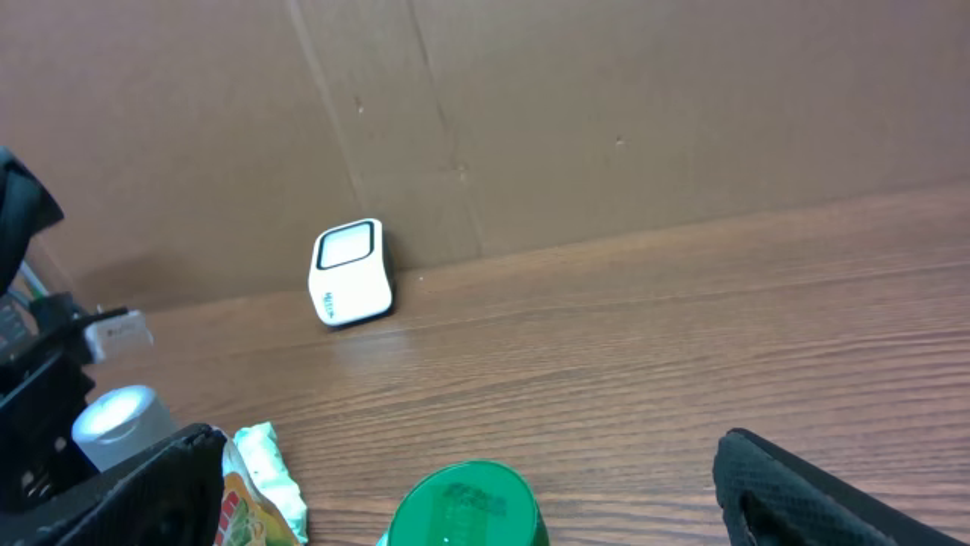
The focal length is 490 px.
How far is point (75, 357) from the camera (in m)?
0.292
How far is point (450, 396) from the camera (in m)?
0.413
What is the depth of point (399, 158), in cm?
62.4
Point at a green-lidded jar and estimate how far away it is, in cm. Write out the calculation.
Pixel: (470, 507)
Opposite edges: (400, 503), (537, 503)
Span in the image = 537 − 400 = 137 px
Physical span ≈ 6.2 cm
Distance = focal length × physical span ÷ span in the image = 490 × 6.2 ÷ 137 = 22.2 cm
